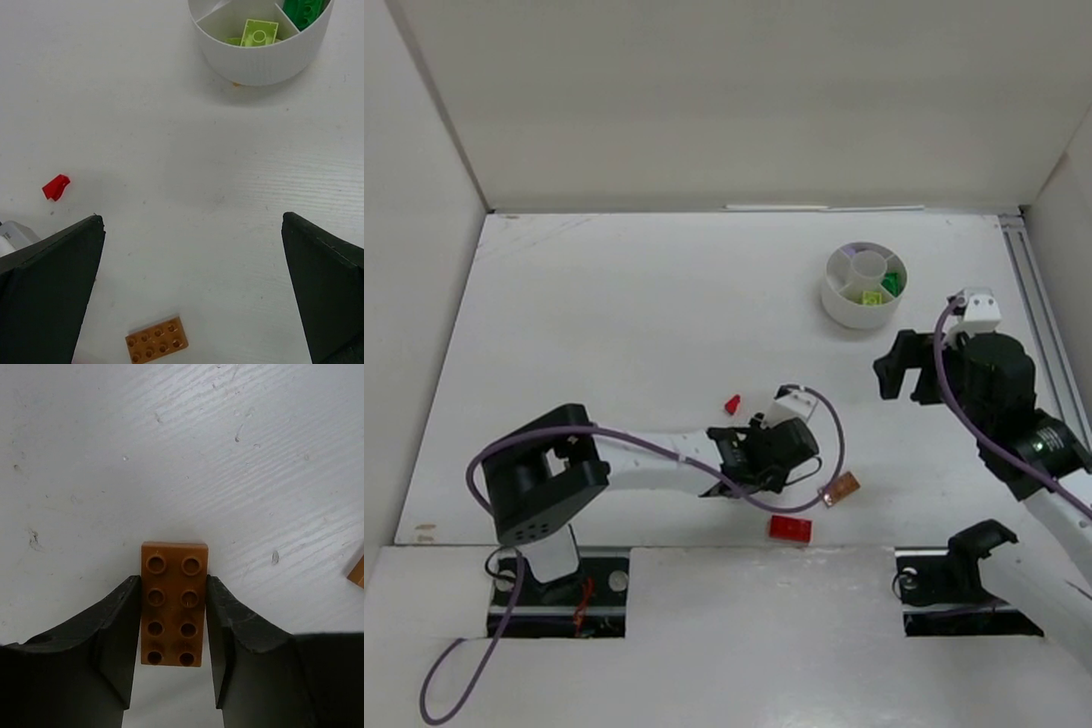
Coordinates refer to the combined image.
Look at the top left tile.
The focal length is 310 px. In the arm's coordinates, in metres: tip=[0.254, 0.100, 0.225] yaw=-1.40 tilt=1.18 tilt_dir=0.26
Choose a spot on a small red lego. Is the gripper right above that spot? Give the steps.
Small red lego: pixel (56, 186)
Going straight down, the gripper lands at: (240, 250)
Offset right in the picture ≈ -0.228 m
Offset up in the picture ≈ 0.083 m
Picture right, in the arm's axes = (cos(yaw), sin(yaw)) = (cos(-1.40), sin(-1.40)) = (0.170, -0.985)
Picture up, in the arm's axes = (-sin(yaw), cos(yaw)) = (0.985, 0.170)
Move = offset right × picture right + offset up × picture up = -0.228 × (0.170, -0.985) + 0.083 × (0.985, 0.170) = (0.043, 0.239) m
Target = tip + move = (0.254, 0.100) + (0.043, 0.239) = (0.297, 0.339) m
Distance to move = √(0.043² + 0.239²) = 0.243 m
Lined up (within 0.02 m)? 0.243 ≥ 0.02, so no
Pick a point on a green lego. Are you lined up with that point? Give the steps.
Green lego: pixel (305, 4)
Going straight down, the gripper lands at: (240, 250)
Offset right in the picture ≈ 0.089 m
Offset up in the picture ≈ 0.243 m
Picture right, in the arm's axes = (cos(yaw), sin(yaw)) = (cos(-1.40), sin(-1.40)) = (0.170, -0.985)
Picture up, in the arm's axes = (-sin(yaw), cos(yaw)) = (0.985, 0.170)
Move = offset right × picture right + offset up × picture up = 0.089 × (0.170, -0.985) + 0.243 × (0.985, 0.170) = (0.254, -0.046) m
Target = tip + move = (0.254, 0.100) + (0.254, -0.046) = (0.508, 0.054) m
Distance to move = √(0.254² + (-0.046)²) = 0.258 m
Lined up (within 0.02 m)? 0.258 ≥ 0.02, so no
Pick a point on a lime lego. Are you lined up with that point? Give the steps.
Lime lego: pixel (259, 30)
Going straight down, the gripper lands at: (240, 250)
Offset right in the picture ≈ 0.039 m
Offset up in the picture ≈ 0.204 m
Picture right, in the arm's axes = (cos(yaw), sin(yaw)) = (cos(-1.40), sin(-1.40)) = (0.170, -0.985)
Picture up, in the arm's axes = (-sin(yaw), cos(yaw)) = (0.985, 0.170)
Move = offset right × picture right + offset up × picture up = 0.039 × (0.170, -0.985) + 0.204 × (0.985, 0.170) = (0.208, -0.004) m
Target = tip + move = (0.254, 0.100) + (0.208, -0.004) = (0.462, 0.096) m
Distance to move = √(0.208² + (-0.004)²) = 0.208 m
Lined up (within 0.02 m)? 0.208 ≥ 0.02, so no
